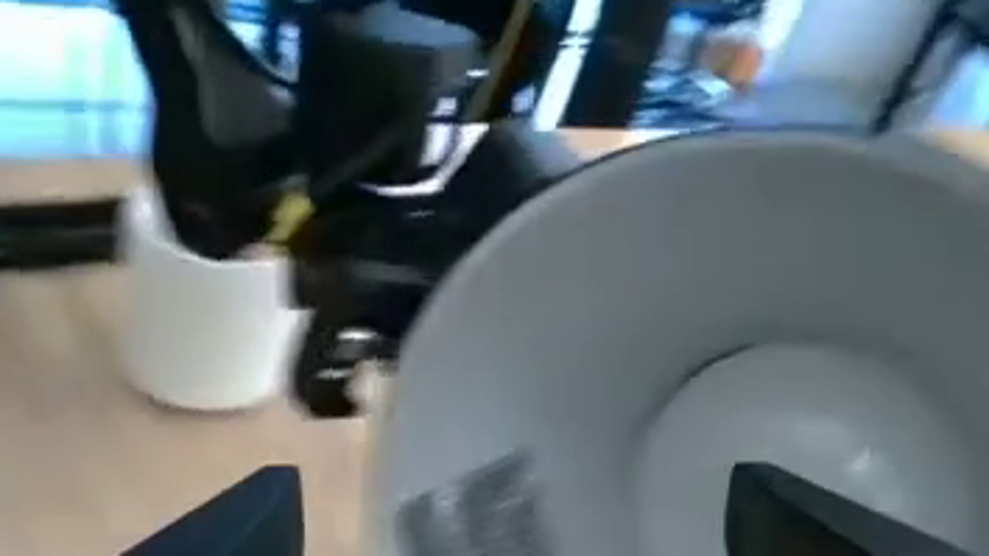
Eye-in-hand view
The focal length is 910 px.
Q1. How much further along its pointing direction must the tool tip go to reach the level of the lightbulb near x=836, y=442? Roughly is fine. Spell it out.
A1. seventy-four millimetres

Q2. Robot self-check: advance 30 millimetres in gripper direction; still short of the lamp shade near x=982, y=291? Reply YES or NO.
A2. YES

Q3. Exercise: find the lateral displacement from the fingertips to the lamp shade near x=982, y=291. Roughly is fine. Spell it out.
A3. ninety millimetres right

Q4. How far sideways must you move the gripper to be aligned with the lightbulb near x=836, y=442? Roughly is fine. Spell it out.
A4. seventy-three millimetres right

Q5. Along the gripper frame's vertical axis, how far is the lamp shade near x=982, y=291 from where the gripper points? Roughly is fine. Spell it out.
A5. seven millimetres up

